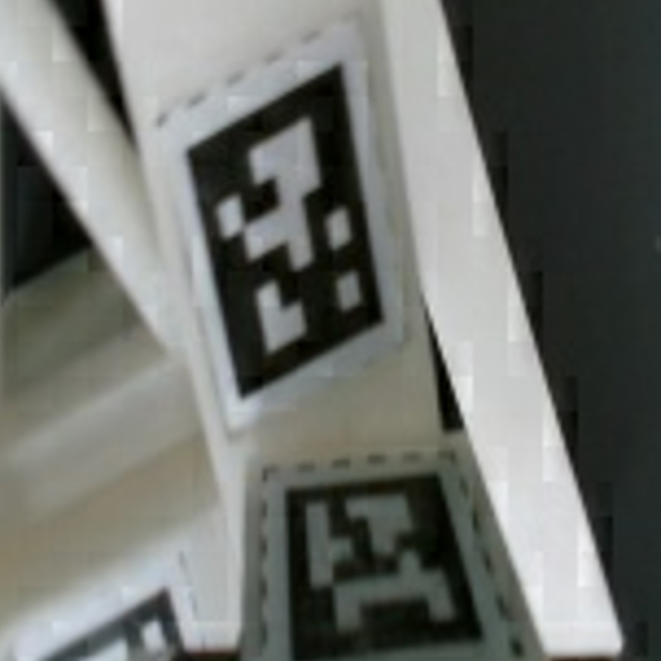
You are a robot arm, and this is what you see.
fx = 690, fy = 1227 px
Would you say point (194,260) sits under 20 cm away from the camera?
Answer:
Yep
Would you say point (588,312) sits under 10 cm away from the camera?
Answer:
Nope
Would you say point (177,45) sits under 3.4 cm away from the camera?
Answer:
Nope
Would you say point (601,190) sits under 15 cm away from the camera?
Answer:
Nope
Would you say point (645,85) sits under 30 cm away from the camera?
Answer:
Yep
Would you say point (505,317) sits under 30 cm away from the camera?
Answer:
Yep
